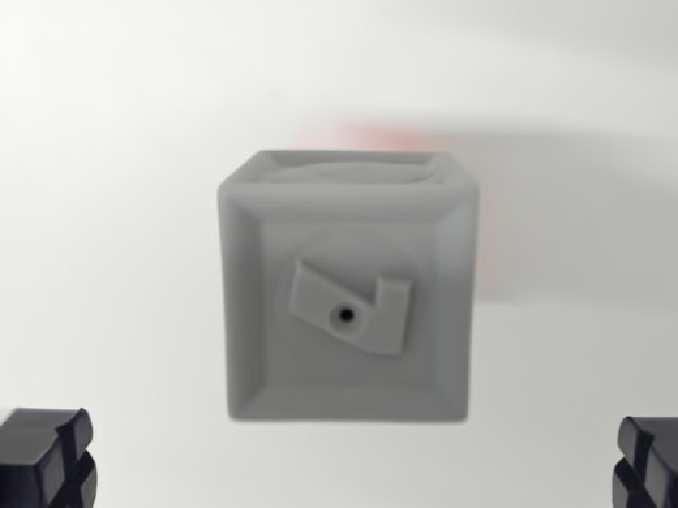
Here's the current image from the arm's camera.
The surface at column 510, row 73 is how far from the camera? 0.224 m
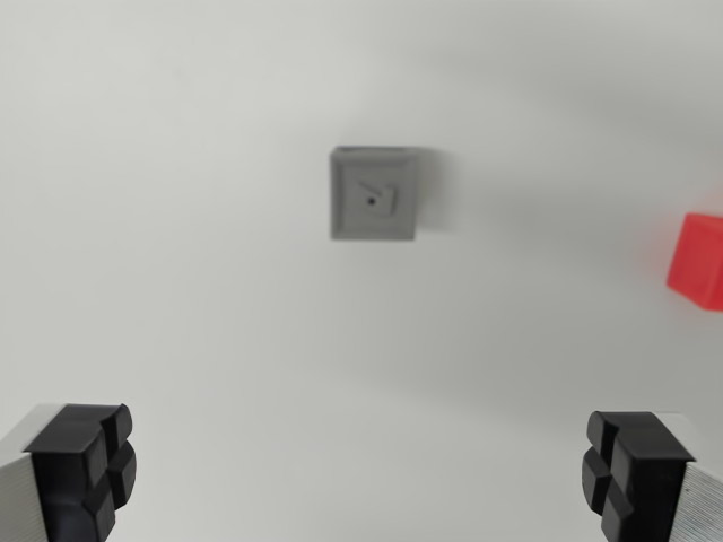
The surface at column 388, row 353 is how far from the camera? 0.441 m
